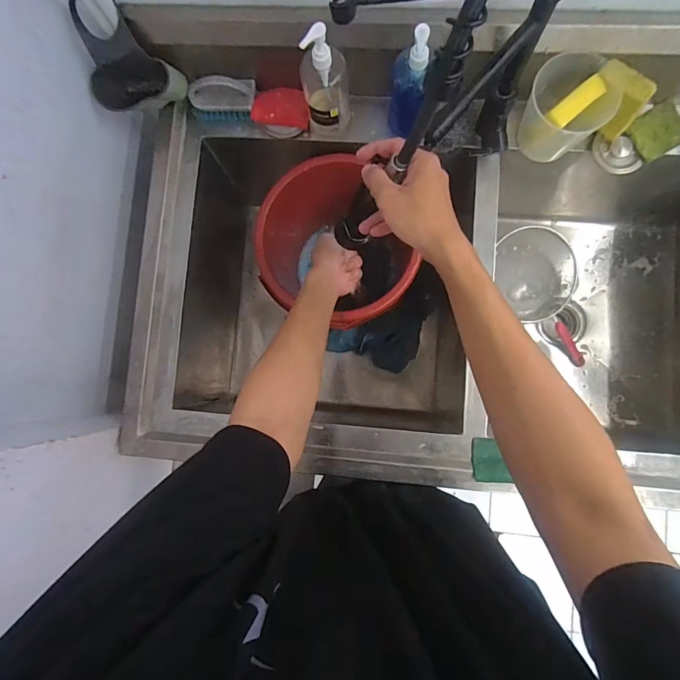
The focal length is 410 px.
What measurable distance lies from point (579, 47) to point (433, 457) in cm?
64.1

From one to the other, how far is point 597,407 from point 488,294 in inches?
30.88

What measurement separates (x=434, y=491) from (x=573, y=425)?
1.310 ft

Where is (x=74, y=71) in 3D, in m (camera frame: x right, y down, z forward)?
(-0.422, -0.427, 0.647)

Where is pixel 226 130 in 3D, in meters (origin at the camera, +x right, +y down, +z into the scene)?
(-0.206, -0.380, 0.741)

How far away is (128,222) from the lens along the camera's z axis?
0.828 m

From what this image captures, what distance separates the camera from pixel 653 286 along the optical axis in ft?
3.131

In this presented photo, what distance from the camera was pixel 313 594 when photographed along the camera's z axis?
1.060 feet

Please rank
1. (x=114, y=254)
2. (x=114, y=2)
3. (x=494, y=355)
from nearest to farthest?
(x=494, y=355) → (x=114, y=2) → (x=114, y=254)

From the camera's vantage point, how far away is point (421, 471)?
66.5 cm

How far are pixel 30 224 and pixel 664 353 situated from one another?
1.272m

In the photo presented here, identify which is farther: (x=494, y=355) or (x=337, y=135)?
(x=337, y=135)

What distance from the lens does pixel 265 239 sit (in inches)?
29.54

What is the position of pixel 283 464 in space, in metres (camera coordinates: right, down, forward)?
(-0.054, 0.118, 0.386)

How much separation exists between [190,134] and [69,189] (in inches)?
8.81

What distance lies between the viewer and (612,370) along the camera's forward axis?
942mm

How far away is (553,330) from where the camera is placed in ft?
3.142

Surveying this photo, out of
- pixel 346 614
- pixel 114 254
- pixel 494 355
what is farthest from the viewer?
pixel 114 254

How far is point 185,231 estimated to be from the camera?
0.729 metres

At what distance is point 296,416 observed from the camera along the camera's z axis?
429mm

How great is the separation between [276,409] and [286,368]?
0.058m

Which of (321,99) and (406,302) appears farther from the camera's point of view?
(406,302)

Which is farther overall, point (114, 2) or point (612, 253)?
point (612, 253)
